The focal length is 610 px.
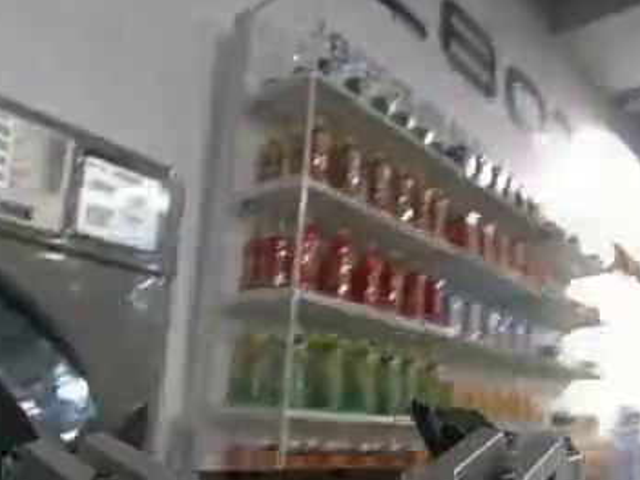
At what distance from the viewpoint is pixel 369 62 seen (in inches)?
105.70

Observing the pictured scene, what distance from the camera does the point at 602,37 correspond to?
4.46 m

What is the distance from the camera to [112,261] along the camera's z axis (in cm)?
64.6

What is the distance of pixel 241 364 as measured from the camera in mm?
1844

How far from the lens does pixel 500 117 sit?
362.8 centimetres

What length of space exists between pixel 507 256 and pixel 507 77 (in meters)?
1.37

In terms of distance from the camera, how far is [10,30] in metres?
1.50

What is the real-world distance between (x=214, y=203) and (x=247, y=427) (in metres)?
0.70

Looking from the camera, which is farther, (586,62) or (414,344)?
(586,62)

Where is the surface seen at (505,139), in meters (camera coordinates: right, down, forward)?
(1.061, -0.574, 3.656)

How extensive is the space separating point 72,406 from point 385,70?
8.022ft

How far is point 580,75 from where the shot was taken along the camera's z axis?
4787 millimetres

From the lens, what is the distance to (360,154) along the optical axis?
2062 millimetres

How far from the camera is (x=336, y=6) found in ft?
8.43

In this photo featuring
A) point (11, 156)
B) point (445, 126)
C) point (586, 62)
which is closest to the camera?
point (11, 156)

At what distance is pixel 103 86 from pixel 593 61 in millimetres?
4087

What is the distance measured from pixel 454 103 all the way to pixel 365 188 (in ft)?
4.56

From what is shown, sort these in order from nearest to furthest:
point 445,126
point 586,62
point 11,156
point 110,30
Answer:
point 11,156, point 110,30, point 445,126, point 586,62

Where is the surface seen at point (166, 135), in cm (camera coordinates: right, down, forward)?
(-47.4, -31.8, 183.8)

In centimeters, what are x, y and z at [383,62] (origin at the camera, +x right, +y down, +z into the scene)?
(27.4, -78.3, 277.9)

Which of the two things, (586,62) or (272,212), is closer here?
(272,212)

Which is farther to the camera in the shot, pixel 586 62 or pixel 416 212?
pixel 586 62

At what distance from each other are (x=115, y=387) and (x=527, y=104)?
3802 mm
